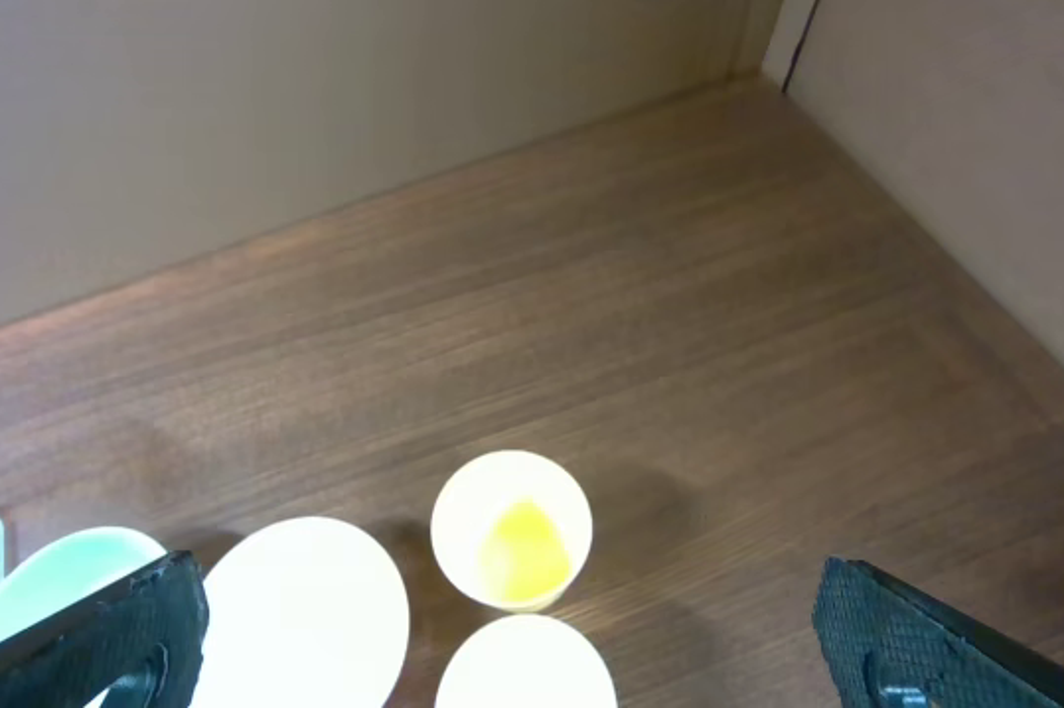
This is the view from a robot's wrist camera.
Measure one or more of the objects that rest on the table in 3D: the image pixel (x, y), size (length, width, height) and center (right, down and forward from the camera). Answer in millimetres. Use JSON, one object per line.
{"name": "white cup", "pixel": [470, 503], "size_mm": [78, 64, 80], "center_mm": [-8, 100, 349]}

